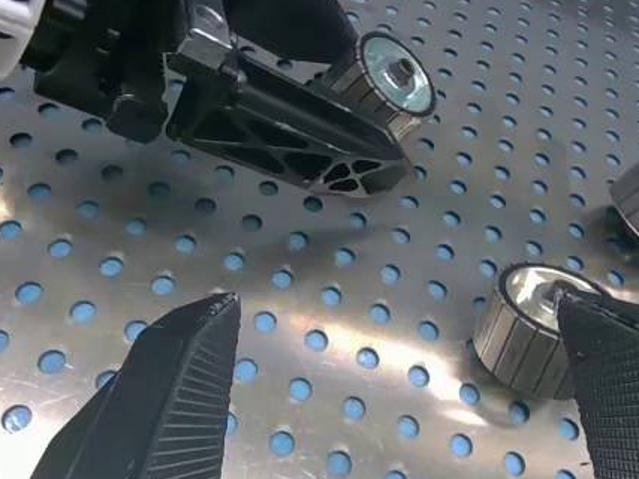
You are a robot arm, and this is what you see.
<question>Work out how far the point at (280, 431) is from the loose roller seen at (536, 325). A rough figure will do.</question>
<answer>74 millimeters</answer>
<question>The point at (470, 364) — depth? A rough figure will do.</question>
<answer>181 millimeters</answer>
<question>Which one is farther, camera-wise: the point at (2, 345) or the point at (425, 365)?</question>
<answer>The point at (425, 365)</answer>
